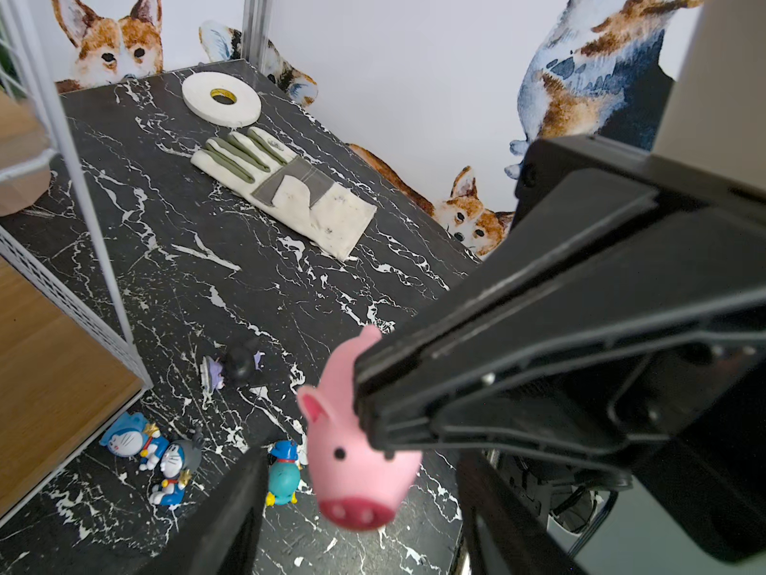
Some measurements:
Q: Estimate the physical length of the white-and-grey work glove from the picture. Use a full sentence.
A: In real life, the white-and-grey work glove is about 25.5 centimeters long.
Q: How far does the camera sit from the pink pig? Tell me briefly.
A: The scene depth at the pink pig is 6.9 centimeters.
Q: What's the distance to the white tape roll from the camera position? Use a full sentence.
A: The estimated depth of the white tape roll from the camera is 53.3 centimeters.
